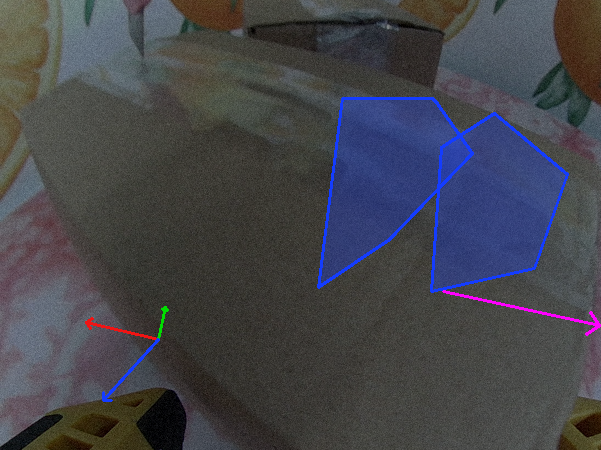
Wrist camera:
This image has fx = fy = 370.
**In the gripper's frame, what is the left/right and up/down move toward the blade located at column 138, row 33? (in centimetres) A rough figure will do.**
9 left, 11 up

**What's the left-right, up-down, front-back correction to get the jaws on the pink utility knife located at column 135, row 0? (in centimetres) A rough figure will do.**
8 left, 12 up, 9 forward

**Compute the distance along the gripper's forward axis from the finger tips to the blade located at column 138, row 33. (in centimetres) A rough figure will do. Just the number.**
10

